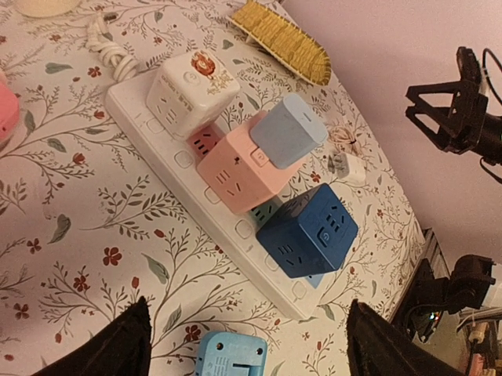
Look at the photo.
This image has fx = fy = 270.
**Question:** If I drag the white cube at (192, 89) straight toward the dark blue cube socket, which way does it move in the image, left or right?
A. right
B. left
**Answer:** A

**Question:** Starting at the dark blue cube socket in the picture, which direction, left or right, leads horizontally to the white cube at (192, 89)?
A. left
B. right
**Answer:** A

